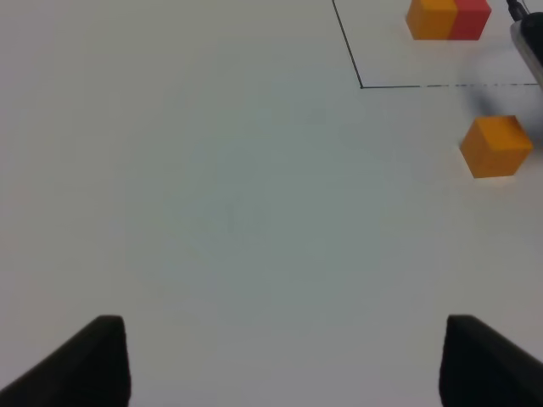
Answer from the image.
Input: What's the spatial distance between the surface at (433, 163) and the orange cube at pixel (497, 145)?
Output: 0.046 metres
Input: depth from camera for the orange cube at pixel (497, 145)
Output: 0.370 metres
Input: How much distance separates the camera from the surface at (95, 253)?
Output: 0.327 metres
Input: The surface at (53, 341) is it farther from camera than the surface at (343, 37)? Answer yes or no.
Output: no
Input: what depth is the surface at (274, 264) at
Output: 0.327 metres
Input: Estimate how far from the lens the surface at (336, 358) is.
Output: 0.287 metres
Input: depth from camera for the surface at (346, 112)
Output: 0.431 metres
